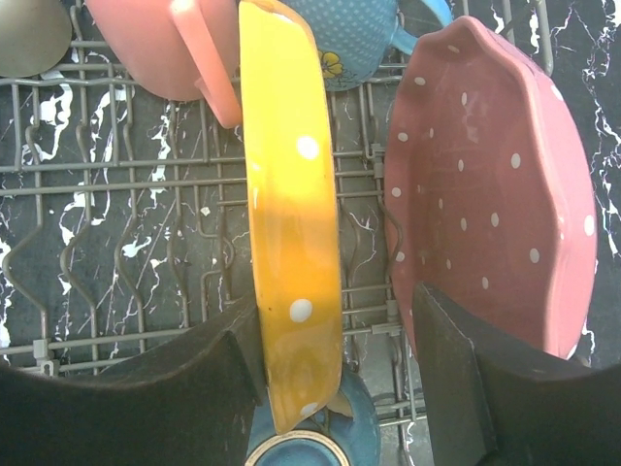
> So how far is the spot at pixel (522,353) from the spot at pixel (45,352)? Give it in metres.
Around 0.292 metres.
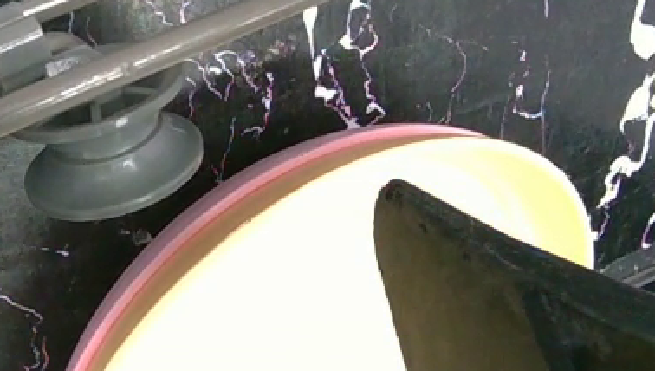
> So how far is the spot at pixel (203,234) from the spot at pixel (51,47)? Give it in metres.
Around 0.096 metres.
